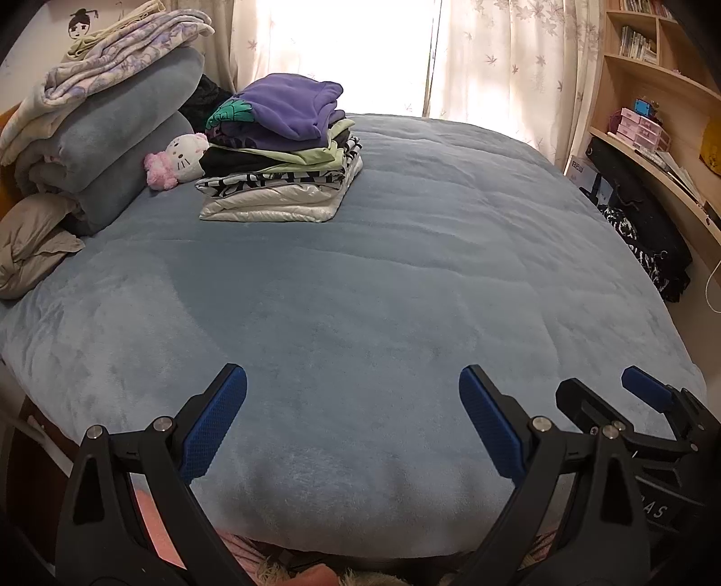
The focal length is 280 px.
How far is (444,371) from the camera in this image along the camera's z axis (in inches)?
14.48

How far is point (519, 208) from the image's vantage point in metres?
0.72

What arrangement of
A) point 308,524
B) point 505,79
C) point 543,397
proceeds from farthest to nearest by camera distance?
point 505,79 → point 543,397 → point 308,524

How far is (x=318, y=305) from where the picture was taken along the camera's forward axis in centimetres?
43.8

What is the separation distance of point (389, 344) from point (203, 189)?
510 mm

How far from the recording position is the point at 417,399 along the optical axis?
0.34m

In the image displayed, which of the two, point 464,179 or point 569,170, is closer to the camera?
point 464,179

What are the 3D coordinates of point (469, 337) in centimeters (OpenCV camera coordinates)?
(17.9, 7.5, 40.7)

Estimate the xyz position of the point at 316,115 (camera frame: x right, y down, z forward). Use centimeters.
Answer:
(-7.7, -35.7, 49.1)

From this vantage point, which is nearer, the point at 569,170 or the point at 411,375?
the point at 411,375

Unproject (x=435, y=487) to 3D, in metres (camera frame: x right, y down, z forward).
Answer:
(0.093, 0.228, 0.254)

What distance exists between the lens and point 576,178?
1.26 meters

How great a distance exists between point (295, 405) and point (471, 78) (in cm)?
191.2

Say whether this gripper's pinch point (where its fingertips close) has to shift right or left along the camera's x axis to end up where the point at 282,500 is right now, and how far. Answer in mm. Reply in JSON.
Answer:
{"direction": "left", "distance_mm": 79}

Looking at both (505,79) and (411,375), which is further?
(505,79)

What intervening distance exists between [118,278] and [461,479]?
0.74 m

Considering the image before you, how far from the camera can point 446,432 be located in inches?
11.99

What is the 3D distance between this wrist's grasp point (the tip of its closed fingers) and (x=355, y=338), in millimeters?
272

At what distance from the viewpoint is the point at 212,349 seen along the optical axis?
14.82 inches

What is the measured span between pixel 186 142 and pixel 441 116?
1524mm

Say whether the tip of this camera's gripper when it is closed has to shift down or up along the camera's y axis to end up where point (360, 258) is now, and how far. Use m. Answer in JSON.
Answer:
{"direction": "up", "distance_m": 0.092}

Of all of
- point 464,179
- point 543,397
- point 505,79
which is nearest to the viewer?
point 543,397

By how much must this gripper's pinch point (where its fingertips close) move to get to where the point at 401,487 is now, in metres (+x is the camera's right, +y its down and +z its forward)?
(0.053, 0.188, 0.126)

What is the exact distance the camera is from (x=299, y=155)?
19.75 inches

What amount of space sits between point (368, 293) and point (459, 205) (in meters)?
0.42

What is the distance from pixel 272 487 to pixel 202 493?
0.09 metres

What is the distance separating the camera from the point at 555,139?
1.32 m
